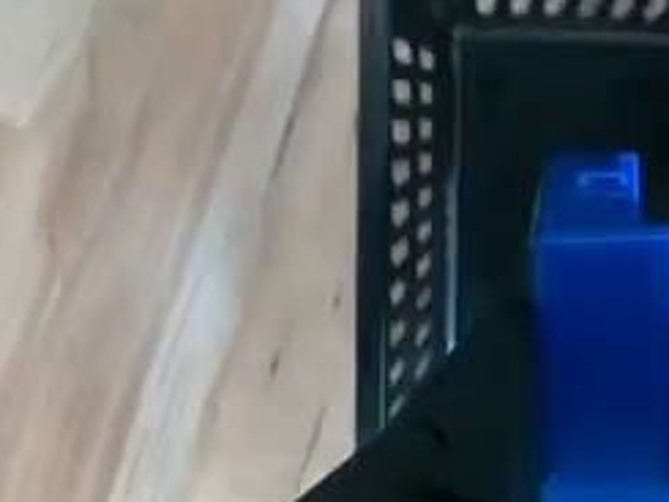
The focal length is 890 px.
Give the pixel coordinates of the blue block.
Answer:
(607,366)

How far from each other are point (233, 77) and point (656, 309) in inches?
4.87

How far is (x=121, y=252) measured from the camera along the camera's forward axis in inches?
7.89

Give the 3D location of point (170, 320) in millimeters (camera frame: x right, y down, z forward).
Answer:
(-33, 14, 202)

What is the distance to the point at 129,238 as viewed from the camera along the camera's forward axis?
0.200 meters

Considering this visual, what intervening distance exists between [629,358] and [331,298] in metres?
0.111

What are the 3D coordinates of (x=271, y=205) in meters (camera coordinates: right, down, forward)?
(-0.012, -0.010, 0.196)

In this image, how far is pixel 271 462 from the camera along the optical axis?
20.5 centimetres

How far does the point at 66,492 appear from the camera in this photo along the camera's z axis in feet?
0.688

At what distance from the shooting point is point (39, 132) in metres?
0.198

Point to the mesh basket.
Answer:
[438,178]

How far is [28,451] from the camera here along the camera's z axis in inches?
8.23

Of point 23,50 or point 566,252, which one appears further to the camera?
point 23,50

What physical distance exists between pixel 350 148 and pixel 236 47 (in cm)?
3.2

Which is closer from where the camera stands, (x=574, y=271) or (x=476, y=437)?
(x=476, y=437)

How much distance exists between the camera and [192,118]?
19.5 centimetres

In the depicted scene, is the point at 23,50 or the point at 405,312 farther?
the point at 23,50

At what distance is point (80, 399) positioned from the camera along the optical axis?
20.6cm
